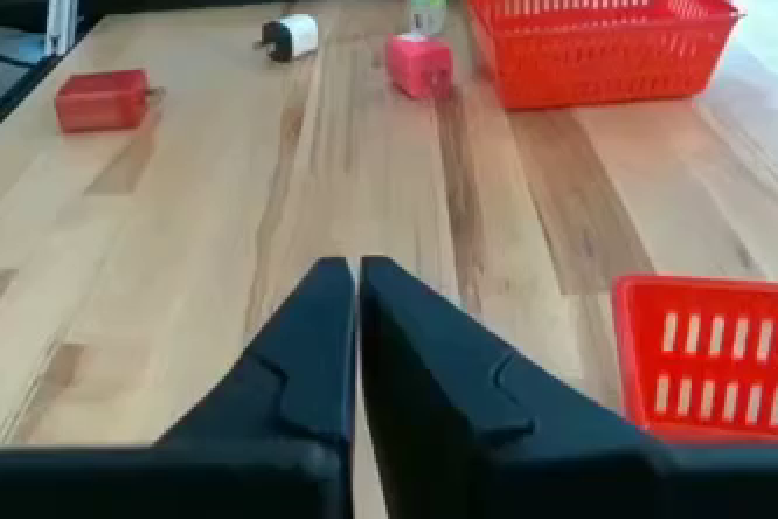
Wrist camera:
Query: Could you tell me the width of the red plug adapter at 101,99, in metres? Leave out the unit.
Result: 0.041
Query: How far from the camera would you say the red plug adapter at 101,99 is, in metres? Leave out the unit.
Result: 0.518
Query: Please estimate how far the red plug adapter at 101,99 lies from the basket at 610,36. [metres] Leave out the unit.
Result: 0.330
Query: The red plug adapter at 101,99, length end to end, in metres? Leave out the unit.
Result: 0.064
